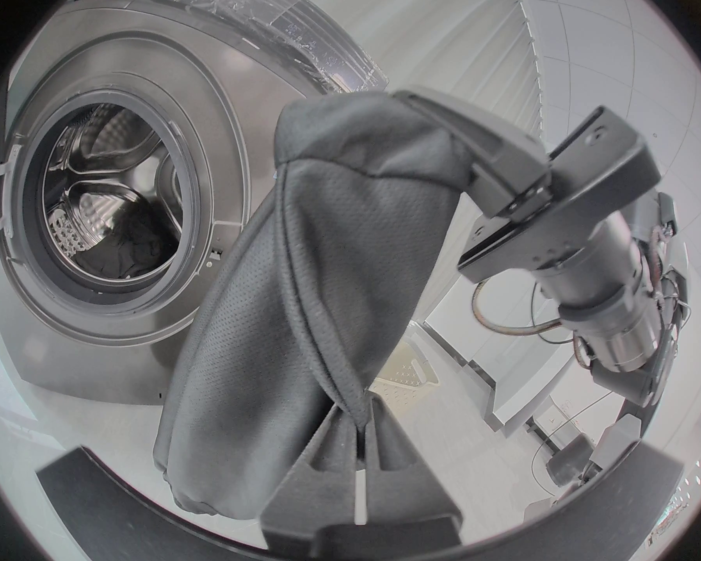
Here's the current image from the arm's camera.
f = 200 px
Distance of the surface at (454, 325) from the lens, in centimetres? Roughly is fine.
215
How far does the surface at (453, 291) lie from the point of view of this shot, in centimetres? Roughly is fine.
222
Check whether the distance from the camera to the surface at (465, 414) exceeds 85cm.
Yes
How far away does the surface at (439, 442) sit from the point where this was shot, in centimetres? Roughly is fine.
77
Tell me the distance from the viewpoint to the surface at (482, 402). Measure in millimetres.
1417
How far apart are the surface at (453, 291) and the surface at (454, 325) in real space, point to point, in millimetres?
394
